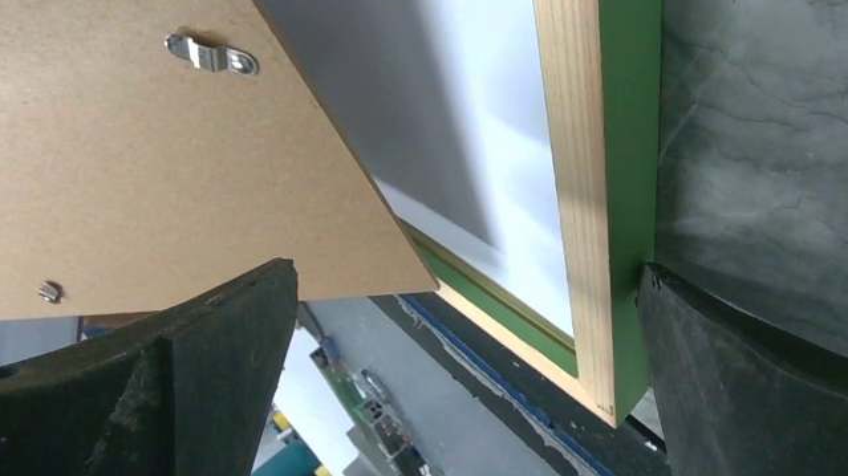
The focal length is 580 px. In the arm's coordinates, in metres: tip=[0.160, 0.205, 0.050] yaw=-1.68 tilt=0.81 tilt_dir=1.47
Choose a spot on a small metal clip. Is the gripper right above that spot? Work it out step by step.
Small metal clip: pixel (212, 59)
Where the gripper would land: (553, 201)
Offset right in the picture ~ -0.074 m
Offset up in the picture ~ 0.036 m
Picture right, in the arm's axes = (cos(yaw), sin(yaw)) = (cos(-1.68), sin(-1.68)) = (-0.109, -0.994)
Picture up, in the arm's axes = (-sin(yaw), cos(yaw)) = (0.994, -0.109)
Move = offset right * picture right + offset up * picture up = -0.074 * (-0.109, -0.994) + 0.036 * (0.994, -0.109) = (0.044, 0.070) m
New position = tip + move = (0.160, 0.205) + (0.044, 0.070) = (0.204, 0.275) m
Length of the move = sqrt(0.044**2 + 0.070**2) = 0.083 m
Lined up (within 0.02 m)? 0.083 >= 0.02, so no
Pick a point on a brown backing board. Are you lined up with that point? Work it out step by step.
Brown backing board: pixel (126, 174)
Where the gripper would land: (553, 201)
Offset right in the picture ~ -0.113 m
Offset up in the picture ~ -0.014 m (as if seen from straight overhead; perspective puts the point's pixel above the landing spot)
Picture right, in the arm's axes = (cos(yaw), sin(yaw)) = (cos(-1.68), sin(-1.68)) = (-0.109, -0.994)
Picture up, in the arm's axes = (-sin(yaw), cos(yaw)) = (0.994, -0.109)
Move = offset right * picture right + offset up * picture up = -0.113 * (-0.109, -0.994) + (-0.014) * (0.994, -0.109) = (-0.002, 0.114) m
New position = tip + move = (0.160, 0.205) + (-0.002, 0.114) = (0.158, 0.319) m
Length of the move = sqrt((-0.002)**2 + 0.114**2) = 0.114 m
Lined up (within 0.02 m)? 0.114 >= 0.02, so no
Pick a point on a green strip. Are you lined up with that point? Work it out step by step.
Green strip: pixel (638, 41)
Where the gripper would land: (553, 201)
Offset right in the picture ~ 0.016 m
Offset up in the picture ~ 0.062 m
Picture right, in the arm's axes = (cos(yaw), sin(yaw)) = (cos(-1.68), sin(-1.68)) = (-0.109, -0.994)
Picture up, in the arm's axes = (-sin(yaw), cos(yaw)) = (0.994, -0.109)
Move = offset right * picture right + offset up * picture up = 0.016 * (-0.109, -0.994) + 0.062 * (0.994, -0.109) = (0.060, -0.023) m
New position = tip + move = (0.160, 0.205) + (0.060, -0.023) = (0.220, 0.182) m
Length of the move = sqrt(0.060**2 + (-0.023)**2) = 0.064 m
Lined up (within 0.02 m)? 0.064 >= 0.02, so no
